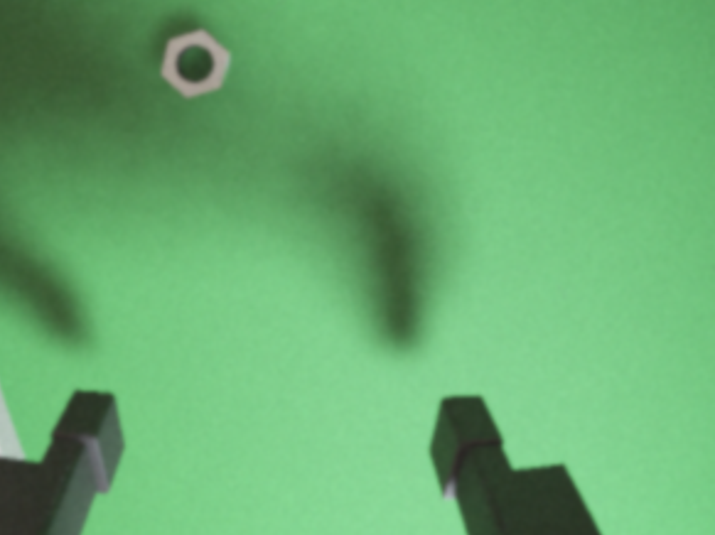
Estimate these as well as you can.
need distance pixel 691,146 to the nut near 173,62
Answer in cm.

About 13.9 cm.

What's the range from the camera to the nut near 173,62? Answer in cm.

About 9.8 cm.

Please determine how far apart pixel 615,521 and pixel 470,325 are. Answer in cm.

About 13.2 cm.

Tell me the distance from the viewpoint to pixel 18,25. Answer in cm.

About 9.4 cm.

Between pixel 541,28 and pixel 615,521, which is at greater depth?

Pixel 615,521.

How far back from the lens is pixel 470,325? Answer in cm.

About 14.0 cm.

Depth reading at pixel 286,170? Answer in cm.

About 11.8 cm.

